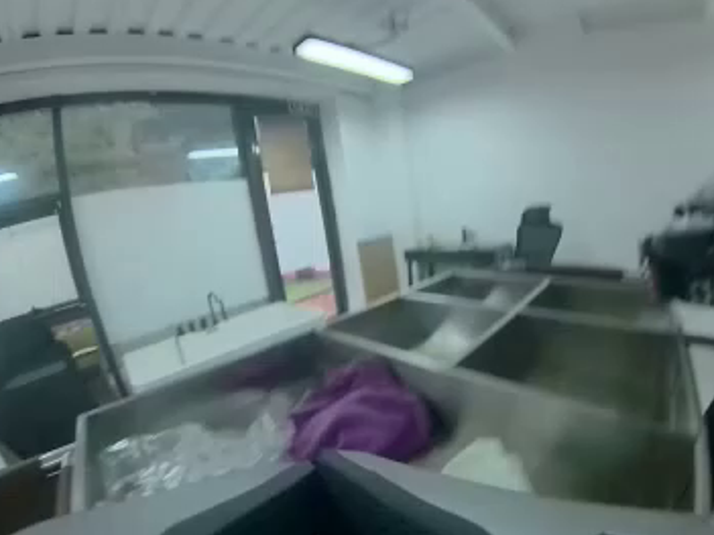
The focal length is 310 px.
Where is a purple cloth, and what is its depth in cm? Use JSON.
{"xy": [363, 409], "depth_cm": 29.2}
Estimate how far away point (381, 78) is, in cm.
261.4
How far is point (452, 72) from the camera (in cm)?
238.9
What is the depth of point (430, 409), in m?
0.31
